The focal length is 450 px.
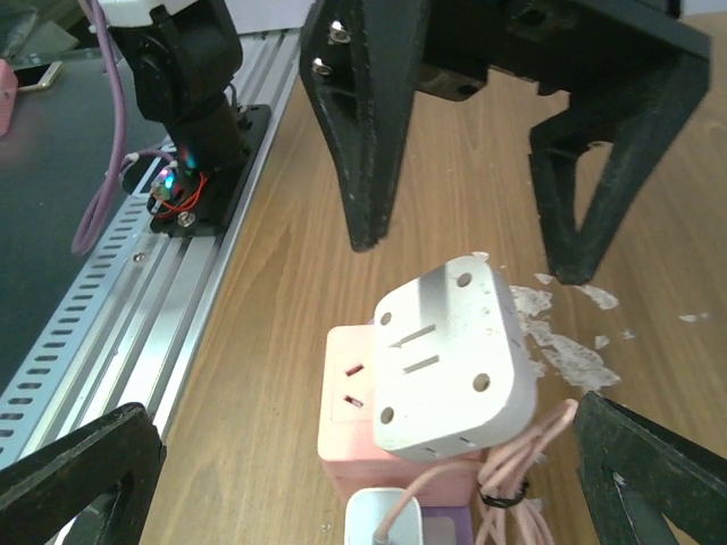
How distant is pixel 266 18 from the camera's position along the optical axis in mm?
634

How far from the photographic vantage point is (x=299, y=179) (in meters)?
0.414

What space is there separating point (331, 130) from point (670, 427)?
0.234 m

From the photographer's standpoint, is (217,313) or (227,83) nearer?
(217,313)

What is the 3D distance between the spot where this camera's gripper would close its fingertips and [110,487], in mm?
50

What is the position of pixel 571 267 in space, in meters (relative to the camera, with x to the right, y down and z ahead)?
(0.073, -0.002, 0.157)

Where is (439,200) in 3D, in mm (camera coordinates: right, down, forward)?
(62, -62, 372)

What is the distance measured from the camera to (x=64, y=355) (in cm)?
31.7

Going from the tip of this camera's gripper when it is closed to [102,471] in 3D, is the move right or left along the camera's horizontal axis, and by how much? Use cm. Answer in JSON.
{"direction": "left", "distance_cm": 4.5}

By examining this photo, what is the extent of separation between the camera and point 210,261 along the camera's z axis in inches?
14.19

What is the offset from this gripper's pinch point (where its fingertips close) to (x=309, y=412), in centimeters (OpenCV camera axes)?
(-3.4, 5.0, 17.1)

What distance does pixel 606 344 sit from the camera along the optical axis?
270 mm

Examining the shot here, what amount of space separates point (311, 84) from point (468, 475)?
151 millimetres

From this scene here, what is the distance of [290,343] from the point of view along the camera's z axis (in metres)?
0.300

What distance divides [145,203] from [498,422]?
0.400 meters

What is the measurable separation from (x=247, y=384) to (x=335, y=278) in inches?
3.86

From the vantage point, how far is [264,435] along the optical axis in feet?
0.856

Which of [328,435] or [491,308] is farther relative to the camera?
[328,435]

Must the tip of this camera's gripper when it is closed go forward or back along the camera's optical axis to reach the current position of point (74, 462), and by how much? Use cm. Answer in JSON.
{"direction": "back", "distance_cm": 2.7}

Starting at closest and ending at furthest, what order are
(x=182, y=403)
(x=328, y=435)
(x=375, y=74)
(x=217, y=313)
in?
1. (x=375, y=74)
2. (x=328, y=435)
3. (x=182, y=403)
4. (x=217, y=313)

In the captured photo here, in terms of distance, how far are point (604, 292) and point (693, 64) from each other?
0.184m

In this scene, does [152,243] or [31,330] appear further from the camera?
[152,243]

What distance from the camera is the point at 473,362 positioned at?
0.136 meters

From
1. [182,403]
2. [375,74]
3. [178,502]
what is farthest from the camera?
[182,403]

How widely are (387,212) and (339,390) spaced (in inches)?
3.24

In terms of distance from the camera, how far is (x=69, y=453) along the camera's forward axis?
6.9 centimetres

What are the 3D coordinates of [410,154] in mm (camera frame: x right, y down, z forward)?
(42, -112, 417)
